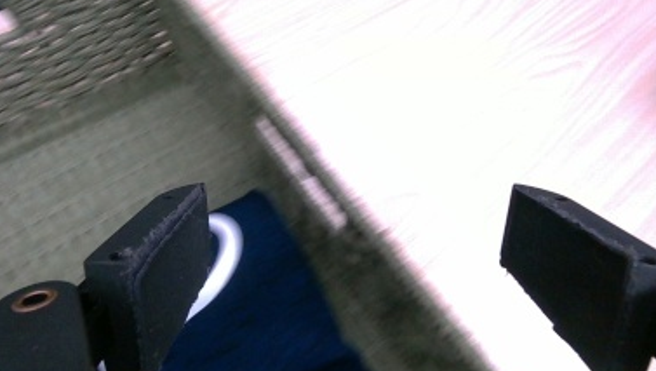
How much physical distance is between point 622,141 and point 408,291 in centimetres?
31.2

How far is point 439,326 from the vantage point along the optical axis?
150 mm

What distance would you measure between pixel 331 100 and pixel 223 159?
0.108 meters

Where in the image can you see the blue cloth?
[275, 321]

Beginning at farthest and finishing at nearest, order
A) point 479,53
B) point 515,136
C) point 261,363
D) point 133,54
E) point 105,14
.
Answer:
1. point 479,53
2. point 515,136
3. point 133,54
4. point 105,14
5. point 261,363

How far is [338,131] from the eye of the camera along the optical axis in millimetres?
318

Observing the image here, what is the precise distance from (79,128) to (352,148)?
8.51 inches

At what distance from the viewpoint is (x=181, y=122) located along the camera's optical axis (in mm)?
301

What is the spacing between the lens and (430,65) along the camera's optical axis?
0.360m

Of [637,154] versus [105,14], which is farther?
[637,154]

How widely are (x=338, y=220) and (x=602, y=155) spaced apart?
0.288 m

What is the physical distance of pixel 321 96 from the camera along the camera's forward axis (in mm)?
332

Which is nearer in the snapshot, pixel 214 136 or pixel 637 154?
pixel 214 136

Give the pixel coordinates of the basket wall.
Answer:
(321, 216)

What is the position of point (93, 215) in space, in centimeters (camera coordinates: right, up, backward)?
(-16.6, -2.1, -26.4)

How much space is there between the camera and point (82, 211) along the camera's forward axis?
0.866 ft

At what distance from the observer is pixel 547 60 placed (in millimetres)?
380

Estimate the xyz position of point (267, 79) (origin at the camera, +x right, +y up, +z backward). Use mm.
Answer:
(-55, 95, -337)

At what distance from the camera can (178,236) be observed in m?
0.080
